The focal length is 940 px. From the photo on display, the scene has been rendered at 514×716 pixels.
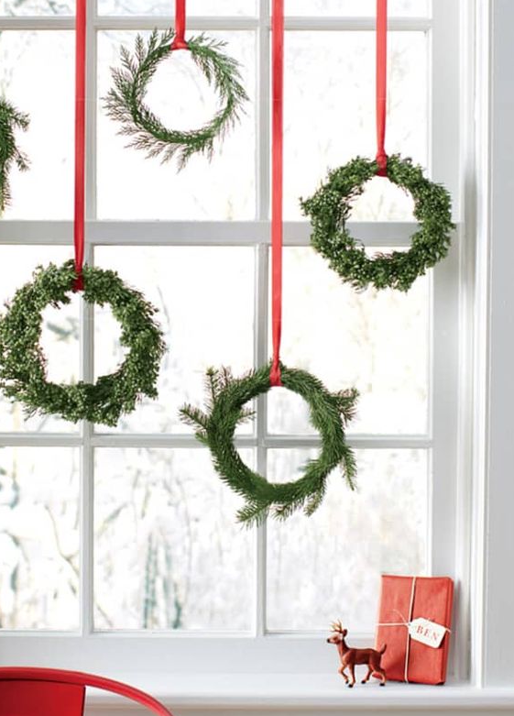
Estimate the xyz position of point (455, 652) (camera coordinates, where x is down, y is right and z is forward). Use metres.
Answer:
(0.58, 0.39, 1.87)

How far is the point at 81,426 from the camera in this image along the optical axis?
1.90m

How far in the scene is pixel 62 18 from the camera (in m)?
1.90

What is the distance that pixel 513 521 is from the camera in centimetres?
176

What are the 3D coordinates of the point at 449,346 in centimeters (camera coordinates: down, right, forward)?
(-2, 39, 189)

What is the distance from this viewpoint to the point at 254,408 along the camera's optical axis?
1.90 meters

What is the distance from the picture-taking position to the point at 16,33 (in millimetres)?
1919

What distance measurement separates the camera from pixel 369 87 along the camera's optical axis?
1917 millimetres

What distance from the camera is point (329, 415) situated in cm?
177

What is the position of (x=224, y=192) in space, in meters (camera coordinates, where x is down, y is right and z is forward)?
(-0.34, -0.07, 1.91)

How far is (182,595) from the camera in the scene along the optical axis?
192cm

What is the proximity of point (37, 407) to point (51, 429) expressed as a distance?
6.6 inches

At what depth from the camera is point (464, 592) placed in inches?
73.0

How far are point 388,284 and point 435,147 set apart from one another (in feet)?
1.13

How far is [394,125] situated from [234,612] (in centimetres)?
105

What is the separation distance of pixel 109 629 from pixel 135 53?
1.17 m

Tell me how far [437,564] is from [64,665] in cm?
77

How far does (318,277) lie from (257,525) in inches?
20.2
